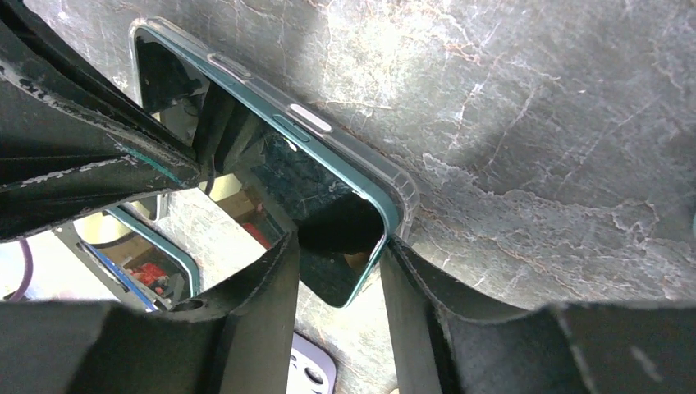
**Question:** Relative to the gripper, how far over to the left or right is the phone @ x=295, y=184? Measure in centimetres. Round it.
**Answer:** left 2

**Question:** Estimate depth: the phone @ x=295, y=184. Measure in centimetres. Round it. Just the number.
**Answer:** 14

